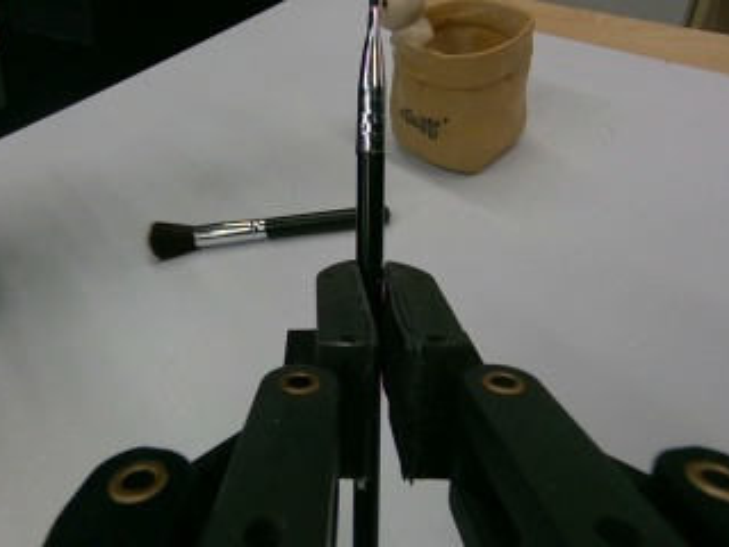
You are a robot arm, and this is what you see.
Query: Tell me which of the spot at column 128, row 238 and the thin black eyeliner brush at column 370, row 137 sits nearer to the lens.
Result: Measured from the camera, the closer of the spot at column 128, row 238 and the thin black eyeliner brush at column 370, row 137 is the thin black eyeliner brush at column 370, row 137.
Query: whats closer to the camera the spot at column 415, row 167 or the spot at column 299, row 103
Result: The spot at column 415, row 167 and the spot at column 299, row 103 differ in depth, and the closer of them is the spot at column 415, row 167.
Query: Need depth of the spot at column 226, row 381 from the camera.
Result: The depth of the spot at column 226, row 381 is 23.4 cm.
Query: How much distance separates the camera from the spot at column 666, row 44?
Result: Along the camera's viewing axis, the spot at column 666, row 44 is 41.5 cm out.
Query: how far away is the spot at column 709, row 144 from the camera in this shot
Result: The distance from the camera to the spot at column 709, row 144 is 30.0 cm.
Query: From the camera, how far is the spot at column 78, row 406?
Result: The distance from the camera to the spot at column 78, row 406 comes out to 23.5 cm.
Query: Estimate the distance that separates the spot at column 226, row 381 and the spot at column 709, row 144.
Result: The spot at column 226, row 381 and the spot at column 709, row 144 are 30.1 cm apart.
